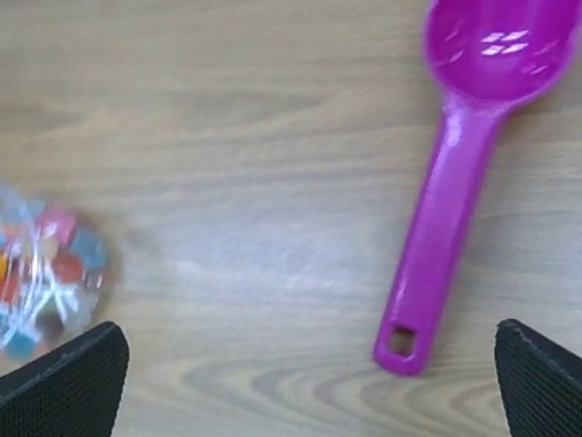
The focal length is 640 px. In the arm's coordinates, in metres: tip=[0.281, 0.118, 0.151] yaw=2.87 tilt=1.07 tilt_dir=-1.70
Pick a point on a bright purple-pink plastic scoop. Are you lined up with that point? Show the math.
Bright purple-pink plastic scoop: at (498, 39)
Going straight down, the gripper lands at: (393, 349)
Offset right in the picture ≈ 0.050 m
Offset up in the picture ≈ 0.127 m
Picture right, in the arm's axes = (cos(yaw), sin(yaw)) = (cos(2.87), sin(2.87)) = (-0.963, 0.268)
Picture up, in the arm's axes = (-sin(yaw), cos(yaw)) = (-0.268, -0.963)
Move = offset right × picture right + offset up × picture up = 0.050 × (-0.963, 0.268) + 0.127 × (-0.268, -0.963) = (-0.082, -0.109) m
Target = tip + move = (0.281, 0.118) + (-0.082, -0.109) = (0.199, 0.009) m
Length of the move = √((-0.082)² + (-0.109)²) = 0.136 m
Lined up (within 0.02 m)? 0.136 ≥ 0.02, so no
